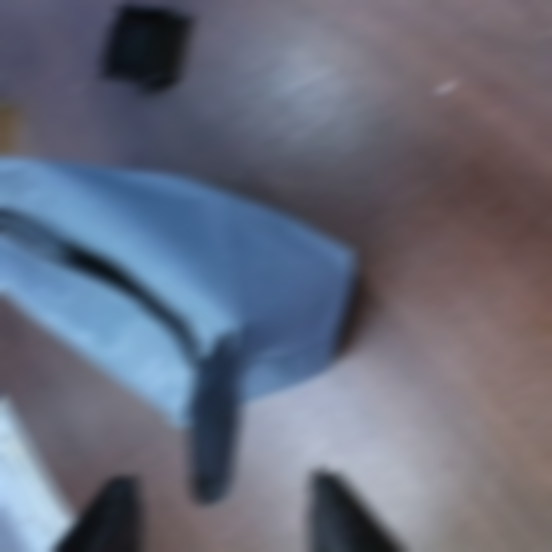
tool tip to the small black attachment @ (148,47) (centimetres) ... 24.5
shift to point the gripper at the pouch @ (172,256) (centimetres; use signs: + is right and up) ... (-1.4, 3.8)
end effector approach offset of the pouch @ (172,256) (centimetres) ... 5.2
